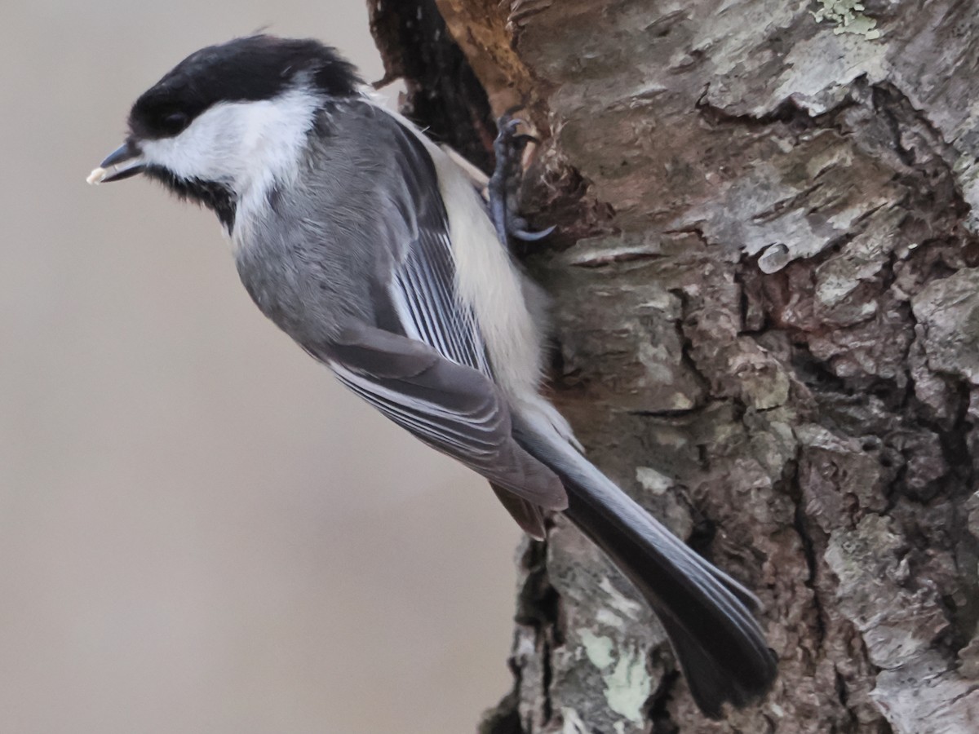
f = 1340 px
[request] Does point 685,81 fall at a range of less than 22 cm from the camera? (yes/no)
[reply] Yes
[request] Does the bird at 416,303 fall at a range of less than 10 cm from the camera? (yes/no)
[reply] No
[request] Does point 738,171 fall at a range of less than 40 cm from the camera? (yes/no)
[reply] Yes
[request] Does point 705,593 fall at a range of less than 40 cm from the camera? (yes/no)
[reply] Yes
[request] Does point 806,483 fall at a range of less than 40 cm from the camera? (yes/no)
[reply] Yes
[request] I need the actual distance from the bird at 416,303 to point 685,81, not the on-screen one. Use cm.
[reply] Straight line: 5.2 cm.
